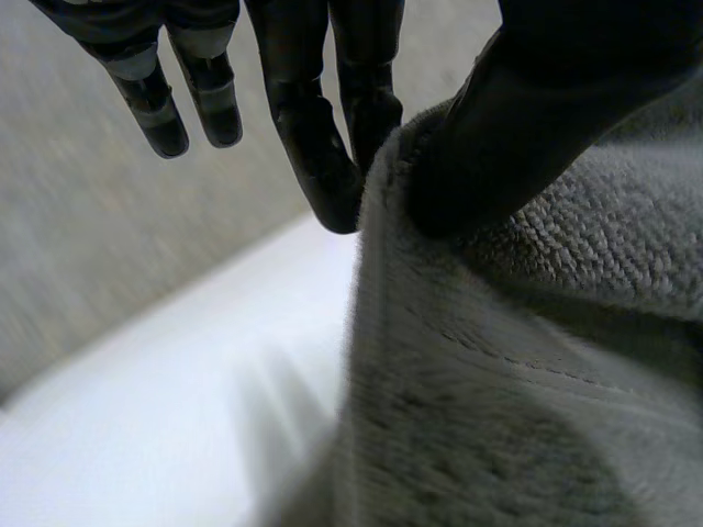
How far does the camera sit from the spot at column 64, row 471 in centimeters?
=> 33.3 cm
How far back is the spot at column 198, row 266 relative to the spot at column 280, row 282, as seen by the camera in centimeters?
=> 11.8 cm
please estimate depth for the spot at column 421, row 18
Measure in centimeters.
=> 64.7 cm
